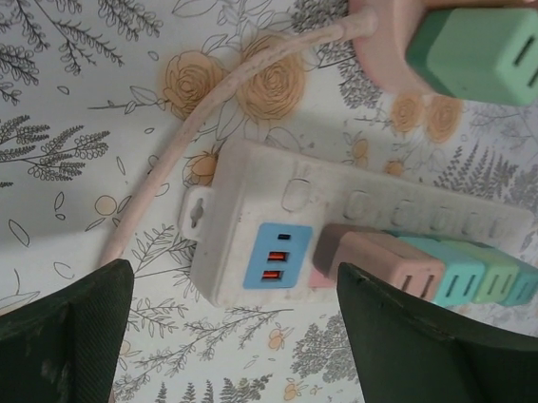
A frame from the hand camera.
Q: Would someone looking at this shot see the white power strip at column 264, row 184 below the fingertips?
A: No.
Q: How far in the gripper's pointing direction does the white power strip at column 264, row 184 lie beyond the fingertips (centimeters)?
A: Roughly 3.4 centimeters.
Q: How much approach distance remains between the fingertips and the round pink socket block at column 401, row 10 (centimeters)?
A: Roughly 10.0 centimeters.
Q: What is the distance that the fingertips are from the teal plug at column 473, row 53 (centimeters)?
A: roughly 13.1 centimeters
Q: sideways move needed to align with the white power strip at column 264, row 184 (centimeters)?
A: 1.3 centimeters to the right, more or less.
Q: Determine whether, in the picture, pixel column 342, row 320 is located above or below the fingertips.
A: Pixel column 342, row 320 appears below the fingertips in the picture.
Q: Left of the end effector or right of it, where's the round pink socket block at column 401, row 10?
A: Right!
